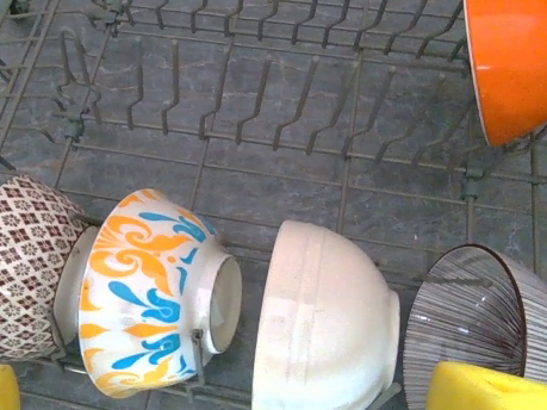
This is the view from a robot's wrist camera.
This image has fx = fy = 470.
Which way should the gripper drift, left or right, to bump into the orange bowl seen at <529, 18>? Right.
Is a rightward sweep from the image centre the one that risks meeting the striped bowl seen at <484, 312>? Yes.
